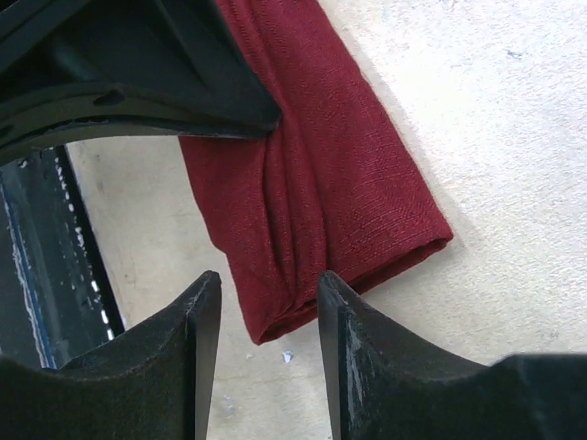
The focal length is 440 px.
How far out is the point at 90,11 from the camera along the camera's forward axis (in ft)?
0.44

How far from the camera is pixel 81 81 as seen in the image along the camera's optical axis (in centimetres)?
12.1

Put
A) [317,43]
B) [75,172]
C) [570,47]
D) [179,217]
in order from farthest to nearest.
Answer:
[75,172] > [179,217] > [317,43] > [570,47]

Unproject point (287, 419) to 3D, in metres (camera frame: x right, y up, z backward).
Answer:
(-0.003, -0.091, -0.195)

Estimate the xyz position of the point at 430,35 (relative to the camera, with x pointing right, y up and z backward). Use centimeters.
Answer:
(5.5, 7.4, -17.9)

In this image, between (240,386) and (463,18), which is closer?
(463,18)

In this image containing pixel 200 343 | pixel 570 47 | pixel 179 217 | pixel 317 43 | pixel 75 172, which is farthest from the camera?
pixel 75 172

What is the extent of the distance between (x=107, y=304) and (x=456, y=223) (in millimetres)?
203

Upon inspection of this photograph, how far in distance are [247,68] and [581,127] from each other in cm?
12.3

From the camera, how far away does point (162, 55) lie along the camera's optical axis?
0.15 m

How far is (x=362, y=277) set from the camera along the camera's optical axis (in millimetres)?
168

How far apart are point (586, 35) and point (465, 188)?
0.06 m

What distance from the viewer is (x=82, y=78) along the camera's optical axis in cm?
12.1

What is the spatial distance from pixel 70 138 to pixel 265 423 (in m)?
0.15

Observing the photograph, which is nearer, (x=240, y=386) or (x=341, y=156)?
(x=341, y=156)

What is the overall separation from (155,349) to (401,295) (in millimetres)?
119

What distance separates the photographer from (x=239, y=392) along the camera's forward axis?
0.21 meters

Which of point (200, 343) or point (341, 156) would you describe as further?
point (341, 156)

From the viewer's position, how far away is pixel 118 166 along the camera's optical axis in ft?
0.86

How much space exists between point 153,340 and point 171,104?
0.09m

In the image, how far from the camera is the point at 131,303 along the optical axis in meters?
0.25

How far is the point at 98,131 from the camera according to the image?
152 mm

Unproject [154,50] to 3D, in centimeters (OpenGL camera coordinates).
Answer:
(-4.8, 5.9, -15.0)
